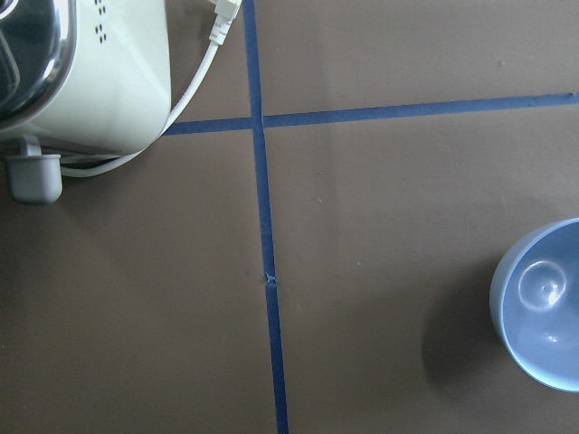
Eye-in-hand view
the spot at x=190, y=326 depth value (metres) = 0.362
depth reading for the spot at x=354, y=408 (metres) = 0.370
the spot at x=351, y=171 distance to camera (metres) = 0.354
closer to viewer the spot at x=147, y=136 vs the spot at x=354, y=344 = spot at x=147, y=136
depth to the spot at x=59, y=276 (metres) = 0.357
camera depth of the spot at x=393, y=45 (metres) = 0.347
